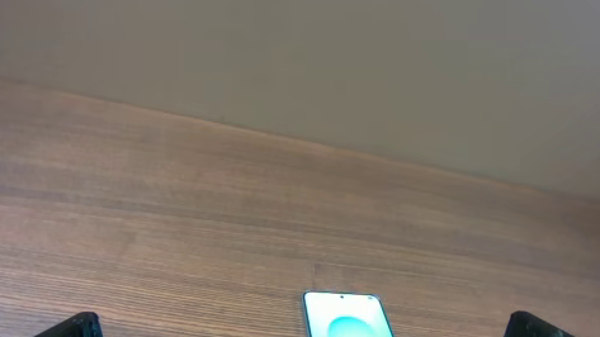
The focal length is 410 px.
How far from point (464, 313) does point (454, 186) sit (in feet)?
0.911

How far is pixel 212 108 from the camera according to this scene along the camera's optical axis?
0.610 metres

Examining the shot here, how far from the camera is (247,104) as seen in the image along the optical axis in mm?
609

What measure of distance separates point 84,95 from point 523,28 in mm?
617

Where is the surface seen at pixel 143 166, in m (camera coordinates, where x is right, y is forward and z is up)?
(-0.175, 0.464, 0.002)

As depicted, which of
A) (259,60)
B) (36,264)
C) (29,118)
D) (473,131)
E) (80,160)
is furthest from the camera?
(473,131)

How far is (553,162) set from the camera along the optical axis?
0.669 metres

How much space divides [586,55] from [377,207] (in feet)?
1.265

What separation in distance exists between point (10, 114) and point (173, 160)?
201 millimetres

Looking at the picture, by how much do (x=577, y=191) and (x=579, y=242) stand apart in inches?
7.41

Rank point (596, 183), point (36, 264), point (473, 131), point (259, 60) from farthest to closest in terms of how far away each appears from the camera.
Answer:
1. point (596, 183)
2. point (473, 131)
3. point (259, 60)
4. point (36, 264)

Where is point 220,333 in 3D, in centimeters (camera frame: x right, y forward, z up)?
(-5.8, 29.1, -11.9)

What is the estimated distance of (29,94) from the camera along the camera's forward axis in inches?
21.73

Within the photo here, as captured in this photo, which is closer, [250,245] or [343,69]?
[250,245]

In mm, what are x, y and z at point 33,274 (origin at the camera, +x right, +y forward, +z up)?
(-196, 299, -78)

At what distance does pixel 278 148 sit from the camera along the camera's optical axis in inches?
22.93

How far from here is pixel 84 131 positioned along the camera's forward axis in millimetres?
502

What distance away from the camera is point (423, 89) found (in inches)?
23.79

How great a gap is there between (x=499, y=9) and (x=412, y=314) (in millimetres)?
429

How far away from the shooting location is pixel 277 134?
625mm

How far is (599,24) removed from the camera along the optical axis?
0.564 meters

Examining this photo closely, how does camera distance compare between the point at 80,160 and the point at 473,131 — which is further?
the point at 473,131

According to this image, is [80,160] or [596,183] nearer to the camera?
[80,160]
